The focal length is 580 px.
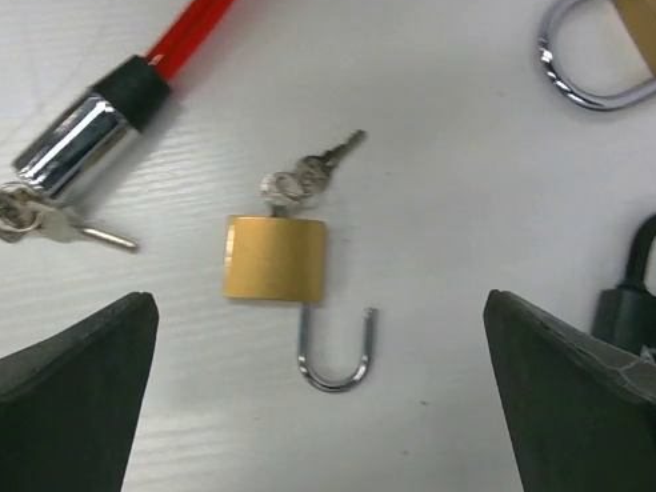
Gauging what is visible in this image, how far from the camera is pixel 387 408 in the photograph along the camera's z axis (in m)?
0.23

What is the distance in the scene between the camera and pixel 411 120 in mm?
236

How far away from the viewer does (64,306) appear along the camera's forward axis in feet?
0.71

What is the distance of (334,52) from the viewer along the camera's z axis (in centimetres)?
23.5

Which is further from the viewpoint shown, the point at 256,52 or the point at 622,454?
the point at 256,52

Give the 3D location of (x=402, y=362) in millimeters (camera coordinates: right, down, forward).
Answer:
(29, 46, 228)

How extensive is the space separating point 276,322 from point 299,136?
74 millimetres

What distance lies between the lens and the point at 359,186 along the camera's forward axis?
0.23 metres

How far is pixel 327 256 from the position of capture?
0.23m

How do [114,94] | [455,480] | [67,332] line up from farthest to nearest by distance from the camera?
[455,480], [114,94], [67,332]

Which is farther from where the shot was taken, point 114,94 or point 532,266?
point 532,266

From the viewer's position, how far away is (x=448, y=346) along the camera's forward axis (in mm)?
230

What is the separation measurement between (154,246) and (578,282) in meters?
0.17

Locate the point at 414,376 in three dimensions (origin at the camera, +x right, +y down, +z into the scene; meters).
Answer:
(0.034, 0.051, 0.228)

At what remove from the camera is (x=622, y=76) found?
24.7cm

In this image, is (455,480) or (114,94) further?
(455,480)

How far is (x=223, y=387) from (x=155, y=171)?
0.288 ft

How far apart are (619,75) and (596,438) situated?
8.14 inches

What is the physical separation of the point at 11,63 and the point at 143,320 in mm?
147

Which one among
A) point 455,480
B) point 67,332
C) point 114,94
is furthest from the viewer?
point 455,480

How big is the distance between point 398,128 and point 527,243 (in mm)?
71

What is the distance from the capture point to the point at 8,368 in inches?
3.66

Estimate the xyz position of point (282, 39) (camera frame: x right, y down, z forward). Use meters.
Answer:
(-0.019, -0.084, 0.234)
